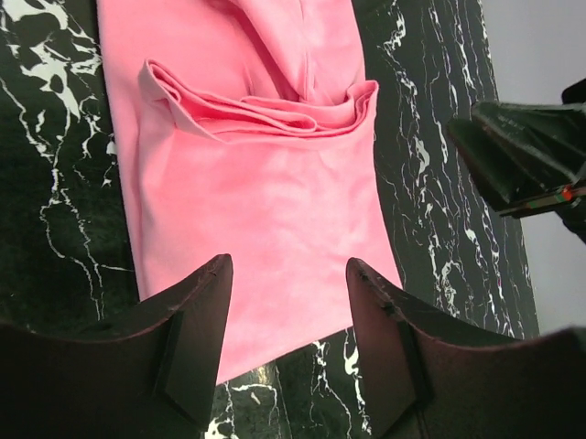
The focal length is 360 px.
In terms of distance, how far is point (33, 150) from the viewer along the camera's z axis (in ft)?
0.594

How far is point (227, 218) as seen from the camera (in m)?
0.230

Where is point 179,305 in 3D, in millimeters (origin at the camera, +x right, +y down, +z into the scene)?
(-29, 21, 91)

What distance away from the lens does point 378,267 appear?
30.9 cm

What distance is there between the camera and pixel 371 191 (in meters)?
0.321

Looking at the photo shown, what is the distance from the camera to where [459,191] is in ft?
1.502

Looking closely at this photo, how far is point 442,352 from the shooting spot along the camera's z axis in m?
0.062

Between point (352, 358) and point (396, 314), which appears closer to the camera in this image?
point (396, 314)

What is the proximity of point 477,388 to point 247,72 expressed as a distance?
0.244 metres

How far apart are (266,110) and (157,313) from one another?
169 mm

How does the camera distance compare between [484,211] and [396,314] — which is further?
[484,211]

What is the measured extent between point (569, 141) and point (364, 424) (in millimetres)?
280

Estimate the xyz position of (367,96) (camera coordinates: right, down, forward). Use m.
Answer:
(0.058, -0.100, 0.282)

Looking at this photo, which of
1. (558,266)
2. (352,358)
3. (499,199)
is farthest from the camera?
(558,266)

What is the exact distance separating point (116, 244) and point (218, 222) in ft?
0.196

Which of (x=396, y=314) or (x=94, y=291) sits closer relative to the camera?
(x=396, y=314)

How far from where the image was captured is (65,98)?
192 mm

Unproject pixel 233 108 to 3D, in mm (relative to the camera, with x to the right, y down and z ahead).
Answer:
(-36, -68, 210)

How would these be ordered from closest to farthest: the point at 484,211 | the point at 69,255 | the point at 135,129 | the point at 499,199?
the point at 69,255 → the point at 135,129 → the point at 499,199 → the point at 484,211

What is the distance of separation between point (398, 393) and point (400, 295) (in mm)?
30

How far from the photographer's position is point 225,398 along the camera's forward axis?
236 mm

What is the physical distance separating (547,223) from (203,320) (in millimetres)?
661

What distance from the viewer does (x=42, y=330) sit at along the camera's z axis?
0.583ft
